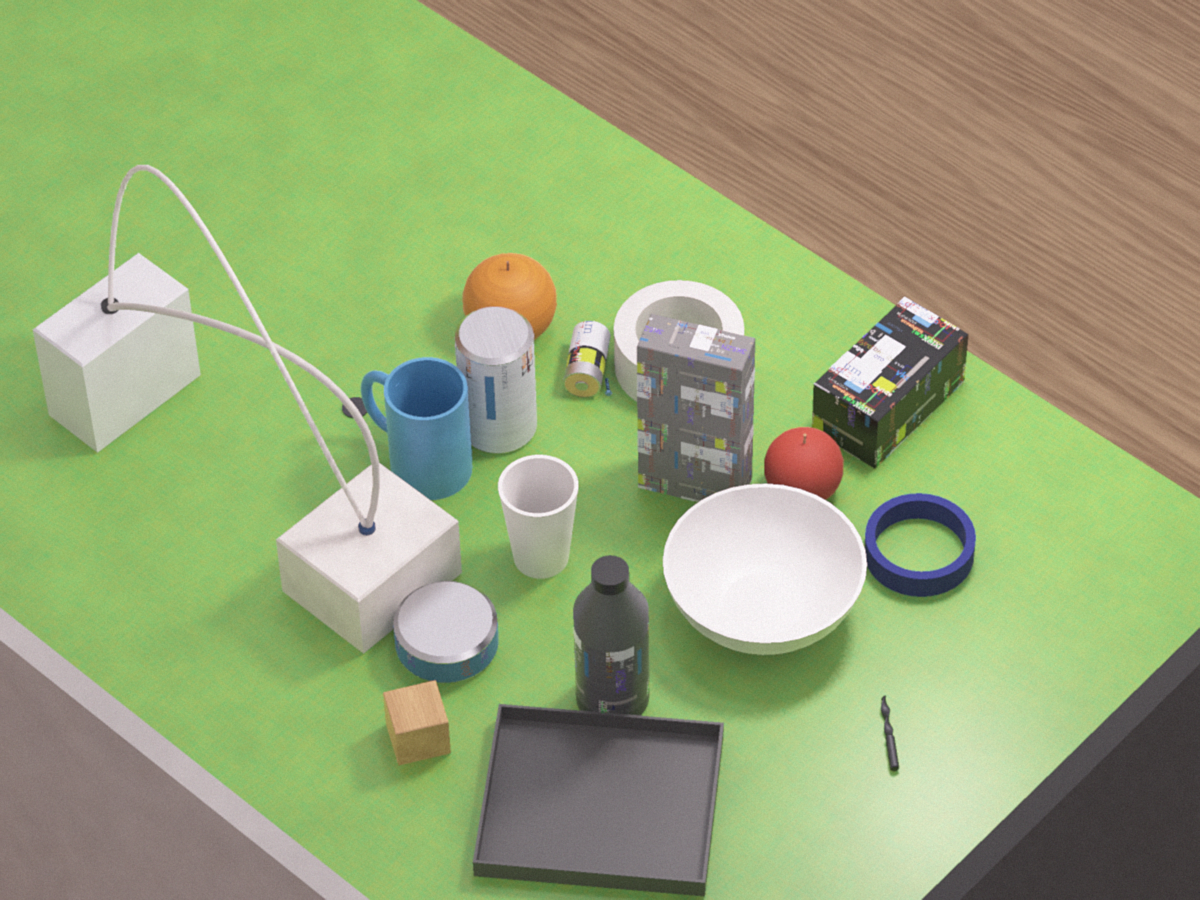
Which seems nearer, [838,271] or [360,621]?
[360,621]

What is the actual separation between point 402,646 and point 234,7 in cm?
81.6

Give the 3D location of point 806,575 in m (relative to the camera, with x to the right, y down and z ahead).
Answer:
(0.172, 0.104, 3.164)

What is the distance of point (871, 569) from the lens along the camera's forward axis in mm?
3168

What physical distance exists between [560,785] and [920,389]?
48.6cm

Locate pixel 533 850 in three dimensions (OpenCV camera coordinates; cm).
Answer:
(-5.2, 31.5, 299.3)

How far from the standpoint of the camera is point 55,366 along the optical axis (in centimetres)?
322.5

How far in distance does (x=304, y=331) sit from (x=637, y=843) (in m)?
0.623

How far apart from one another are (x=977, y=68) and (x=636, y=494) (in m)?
1.437

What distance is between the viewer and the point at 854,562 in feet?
10.257

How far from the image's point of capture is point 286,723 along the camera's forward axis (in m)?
3.081

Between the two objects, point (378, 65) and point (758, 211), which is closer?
point (378, 65)

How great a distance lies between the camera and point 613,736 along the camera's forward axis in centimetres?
306.4

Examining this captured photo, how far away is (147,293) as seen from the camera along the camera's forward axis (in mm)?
3236

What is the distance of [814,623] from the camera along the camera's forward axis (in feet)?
10.265

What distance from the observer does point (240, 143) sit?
11.524ft

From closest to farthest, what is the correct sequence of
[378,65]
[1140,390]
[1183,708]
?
[1183,708], [378,65], [1140,390]
